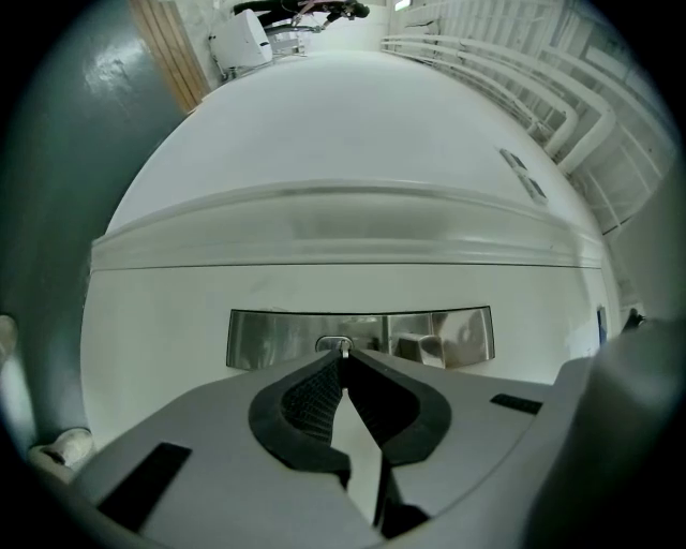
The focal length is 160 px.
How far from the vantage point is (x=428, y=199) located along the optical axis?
192 mm

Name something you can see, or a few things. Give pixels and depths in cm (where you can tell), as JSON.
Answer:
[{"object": "thin key", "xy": [344, 347]}, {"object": "plate", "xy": [268, 337], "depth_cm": 16.1}]

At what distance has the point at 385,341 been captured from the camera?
154mm

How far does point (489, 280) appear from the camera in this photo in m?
0.182

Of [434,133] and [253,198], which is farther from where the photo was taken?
[434,133]

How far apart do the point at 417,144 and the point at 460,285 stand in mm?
264

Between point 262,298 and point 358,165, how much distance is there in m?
0.228

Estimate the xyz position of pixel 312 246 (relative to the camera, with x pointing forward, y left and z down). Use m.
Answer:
(0.191, 0.036, -0.032)

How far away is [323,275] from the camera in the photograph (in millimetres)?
185

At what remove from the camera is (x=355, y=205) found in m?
0.193

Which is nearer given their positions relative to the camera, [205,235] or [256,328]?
[256,328]

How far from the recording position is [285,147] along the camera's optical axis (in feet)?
0.786

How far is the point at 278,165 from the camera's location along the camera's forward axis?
22.3 cm

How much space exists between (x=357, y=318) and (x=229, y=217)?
215 mm

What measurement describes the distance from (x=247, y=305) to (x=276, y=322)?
0.146ft

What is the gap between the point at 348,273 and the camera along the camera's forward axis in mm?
186

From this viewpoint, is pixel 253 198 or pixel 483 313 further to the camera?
pixel 253 198

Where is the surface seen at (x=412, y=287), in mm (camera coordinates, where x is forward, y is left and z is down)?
(179, -82, 18)
